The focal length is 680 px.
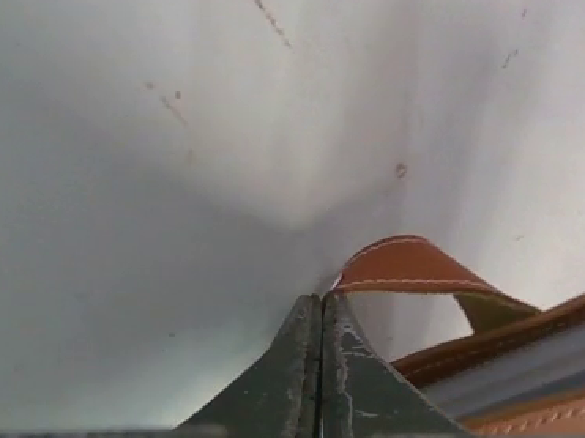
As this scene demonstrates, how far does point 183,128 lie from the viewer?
0.127 m

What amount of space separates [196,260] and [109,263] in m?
0.019

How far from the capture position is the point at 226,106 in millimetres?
133

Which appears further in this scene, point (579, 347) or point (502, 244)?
point (502, 244)

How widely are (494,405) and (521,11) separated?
122mm

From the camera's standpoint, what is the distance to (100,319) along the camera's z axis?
122 mm

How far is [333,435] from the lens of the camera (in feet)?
0.250

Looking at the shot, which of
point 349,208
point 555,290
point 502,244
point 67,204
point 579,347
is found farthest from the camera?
point 555,290

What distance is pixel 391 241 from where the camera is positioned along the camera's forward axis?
17.5cm

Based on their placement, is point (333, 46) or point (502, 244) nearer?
point (333, 46)

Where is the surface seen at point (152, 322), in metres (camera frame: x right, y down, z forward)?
(-0.027, 0.020, 0.130)

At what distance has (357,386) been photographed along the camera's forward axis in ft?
0.305

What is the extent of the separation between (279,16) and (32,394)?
0.279ft

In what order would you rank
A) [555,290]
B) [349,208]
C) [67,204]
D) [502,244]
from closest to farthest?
[67,204], [349,208], [502,244], [555,290]

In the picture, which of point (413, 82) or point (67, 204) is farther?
point (413, 82)

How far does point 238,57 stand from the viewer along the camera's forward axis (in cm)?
13.3

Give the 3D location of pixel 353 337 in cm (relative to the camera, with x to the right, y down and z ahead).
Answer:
(1.1, 2.0, 11.5)

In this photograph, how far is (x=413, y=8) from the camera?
0.546 ft

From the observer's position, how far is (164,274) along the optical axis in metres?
0.130

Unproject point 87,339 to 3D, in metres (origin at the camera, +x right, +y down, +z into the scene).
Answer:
(-0.036, 0.021, 0.122)

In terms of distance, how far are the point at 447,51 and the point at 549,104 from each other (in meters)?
0.065

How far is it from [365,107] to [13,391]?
9.6 centimetres

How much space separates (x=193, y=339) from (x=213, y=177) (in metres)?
0.033
